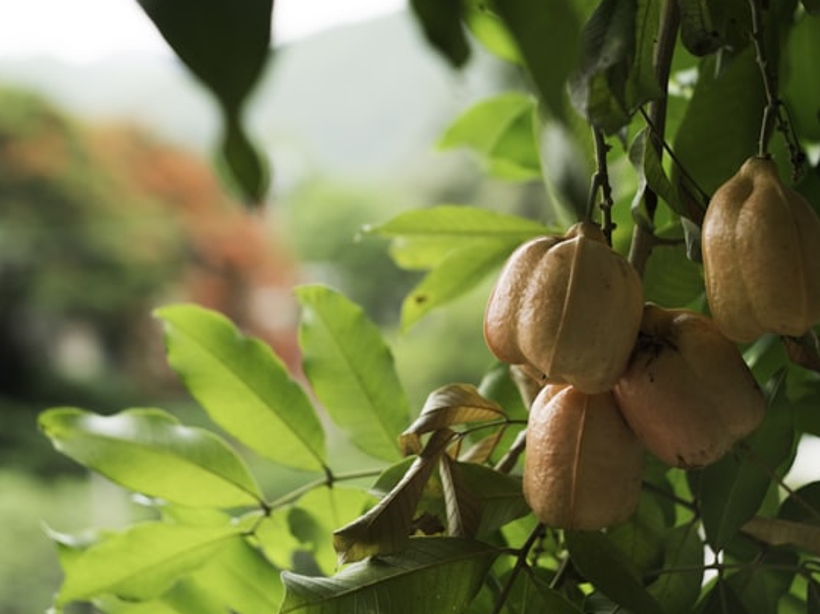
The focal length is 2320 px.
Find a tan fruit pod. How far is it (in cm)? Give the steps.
Position in the image: (764, 256)
Opposite edges: (749, 158), (778, 334)
Size in pixels = √((778 - 749)² + (334 - 158)²) = 178 px
True size ≈ 7.9 cm
Depth = focal length × true size / size in pixels = 2320 × 7.9 / 178 = 103.0 cm
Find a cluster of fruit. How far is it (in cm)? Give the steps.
Position in the image: (647, 346)
Opposite edges: (523, 476), (808, 203)
Size in pixels = √((808 - 523)² + (476 - 203)²) = 395 px
True size ≈ 17.7 cm
Depth = focal length × true size / size in pixels = 2320 × 17.7 / 395 = 104.0 cm
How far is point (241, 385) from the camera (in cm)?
135.5
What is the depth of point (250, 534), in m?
1.336
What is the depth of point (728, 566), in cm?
117.1
